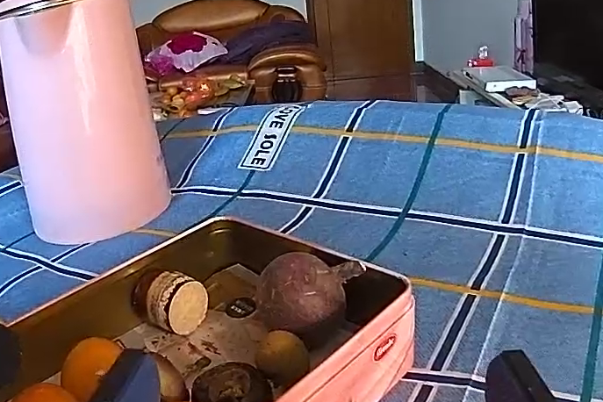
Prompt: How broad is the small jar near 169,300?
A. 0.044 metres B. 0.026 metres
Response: A

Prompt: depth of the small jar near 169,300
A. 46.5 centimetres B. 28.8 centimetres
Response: B

